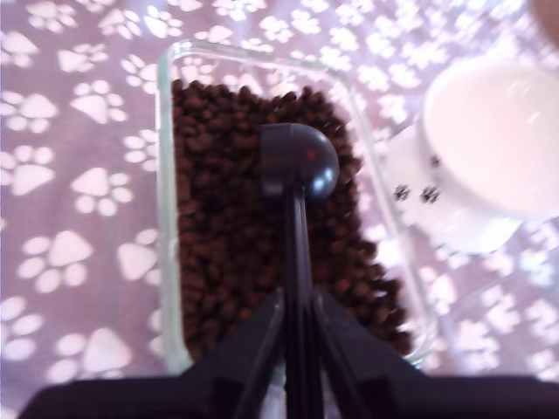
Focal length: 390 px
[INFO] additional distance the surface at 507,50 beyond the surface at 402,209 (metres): 0.21
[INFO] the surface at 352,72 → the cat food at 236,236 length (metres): 0.24
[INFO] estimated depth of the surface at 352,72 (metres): 0.37
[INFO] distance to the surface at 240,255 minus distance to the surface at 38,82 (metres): -0.06
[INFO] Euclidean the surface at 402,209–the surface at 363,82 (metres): 0.14
